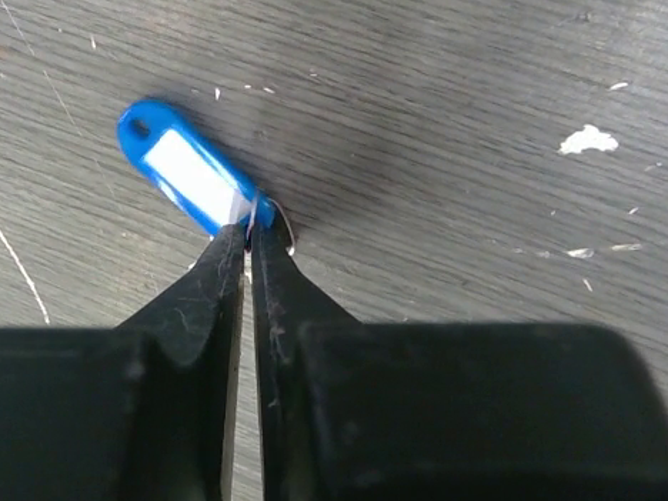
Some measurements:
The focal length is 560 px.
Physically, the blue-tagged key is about 43 mm in length.
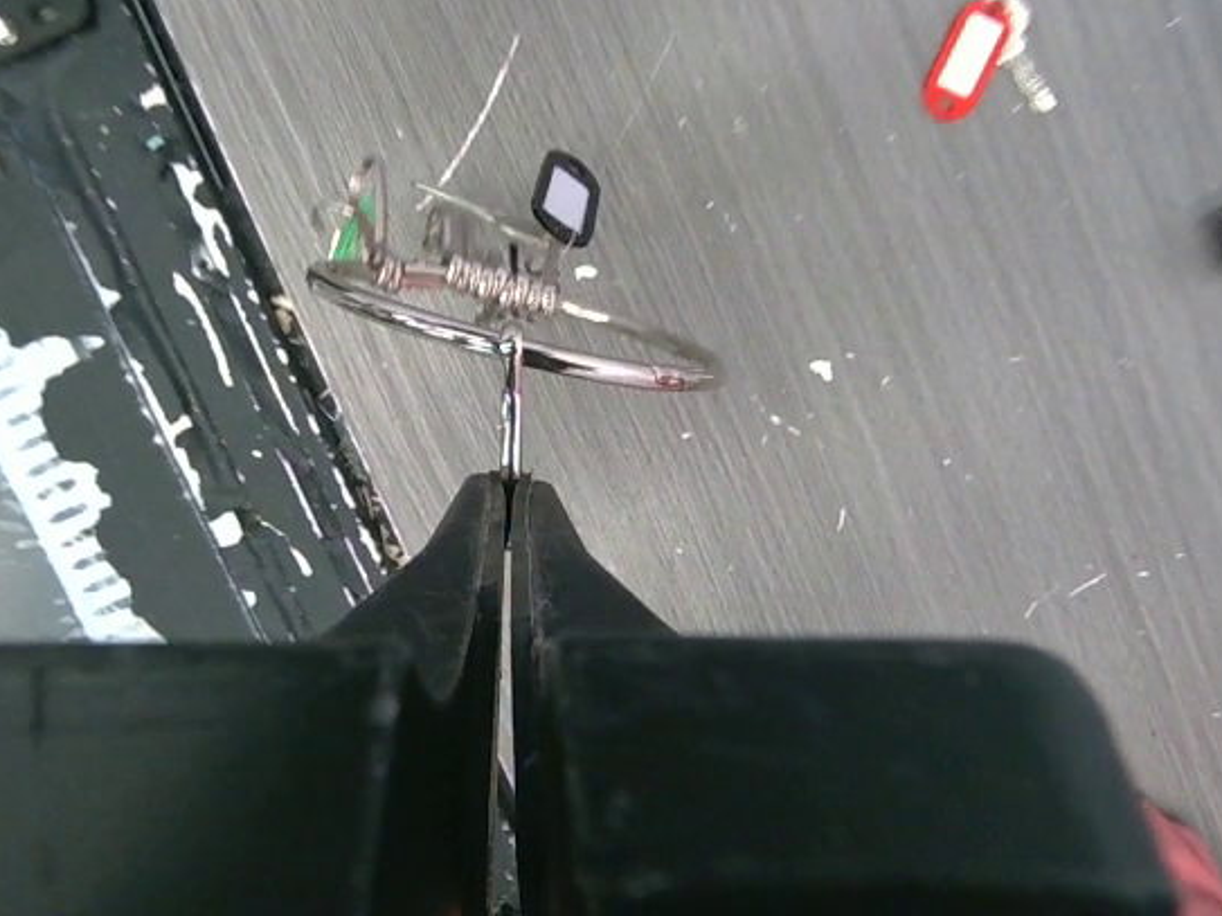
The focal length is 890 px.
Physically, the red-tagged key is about 51 mm in length.
